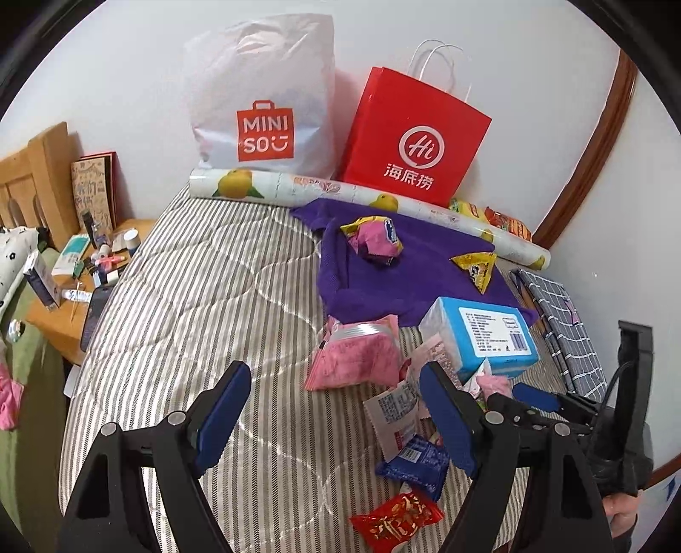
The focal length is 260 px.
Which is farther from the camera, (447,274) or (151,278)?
(447,274)

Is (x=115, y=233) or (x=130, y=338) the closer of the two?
(x=130, y=338)

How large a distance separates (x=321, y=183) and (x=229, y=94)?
21.1cm

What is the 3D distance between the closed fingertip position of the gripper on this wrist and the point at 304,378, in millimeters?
118

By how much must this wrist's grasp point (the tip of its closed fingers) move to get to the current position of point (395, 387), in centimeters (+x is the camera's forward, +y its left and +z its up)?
(6.4, -4.7, -3.8)

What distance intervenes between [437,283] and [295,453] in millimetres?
311

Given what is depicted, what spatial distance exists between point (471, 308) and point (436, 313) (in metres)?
0.045

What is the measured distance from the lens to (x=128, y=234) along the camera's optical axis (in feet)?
1.354

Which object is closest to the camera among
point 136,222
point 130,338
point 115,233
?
point 130,338

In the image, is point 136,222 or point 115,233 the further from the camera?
point 136,222

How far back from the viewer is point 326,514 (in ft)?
0.509

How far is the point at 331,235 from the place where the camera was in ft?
1.061

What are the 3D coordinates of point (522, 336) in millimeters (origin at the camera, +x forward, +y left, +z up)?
(271, -240, -54)

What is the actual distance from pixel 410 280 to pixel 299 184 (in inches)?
8.78

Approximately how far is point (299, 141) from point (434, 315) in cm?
31.6

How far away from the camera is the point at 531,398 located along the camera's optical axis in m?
0.194

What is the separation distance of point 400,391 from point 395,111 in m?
0.405

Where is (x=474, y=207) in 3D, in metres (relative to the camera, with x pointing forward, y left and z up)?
(0.552, -0.341, 0.214)

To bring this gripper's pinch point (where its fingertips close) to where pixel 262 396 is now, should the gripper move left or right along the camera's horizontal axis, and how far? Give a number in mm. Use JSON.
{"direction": "left", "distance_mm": 63}

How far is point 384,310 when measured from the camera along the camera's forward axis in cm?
27.8

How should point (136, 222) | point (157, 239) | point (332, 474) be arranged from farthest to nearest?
point (136, 222) > point (157, 239) > point (332, 474)

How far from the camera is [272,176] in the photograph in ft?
1.219

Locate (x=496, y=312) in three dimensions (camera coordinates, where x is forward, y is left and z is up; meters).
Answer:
(0.286, -0.203, -0.022)

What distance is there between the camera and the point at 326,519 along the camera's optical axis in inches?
5.97

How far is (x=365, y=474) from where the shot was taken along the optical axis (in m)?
0.185

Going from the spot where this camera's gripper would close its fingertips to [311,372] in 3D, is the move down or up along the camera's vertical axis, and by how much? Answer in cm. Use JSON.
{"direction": "down", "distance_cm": 3.6}

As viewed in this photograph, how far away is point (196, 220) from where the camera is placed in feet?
1.117
